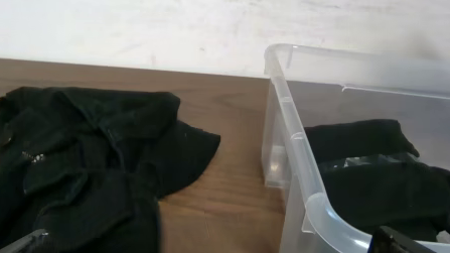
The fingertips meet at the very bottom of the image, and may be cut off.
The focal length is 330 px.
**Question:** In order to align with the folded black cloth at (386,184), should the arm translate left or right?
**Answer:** Right.

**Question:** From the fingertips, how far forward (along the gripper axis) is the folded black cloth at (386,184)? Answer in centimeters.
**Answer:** 16.9 cm.

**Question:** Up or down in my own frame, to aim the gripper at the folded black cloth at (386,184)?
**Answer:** Down.

